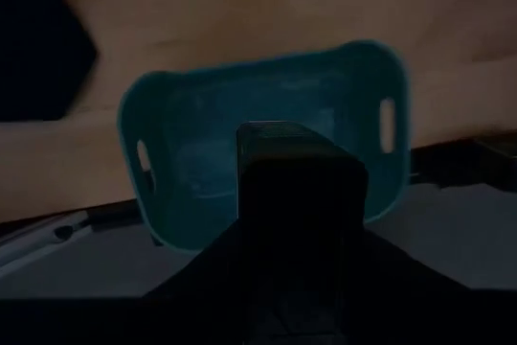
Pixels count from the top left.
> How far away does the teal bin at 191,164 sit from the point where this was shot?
219 millimeters
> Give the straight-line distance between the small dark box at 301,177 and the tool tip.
42 millimeters
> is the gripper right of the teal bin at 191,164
yes
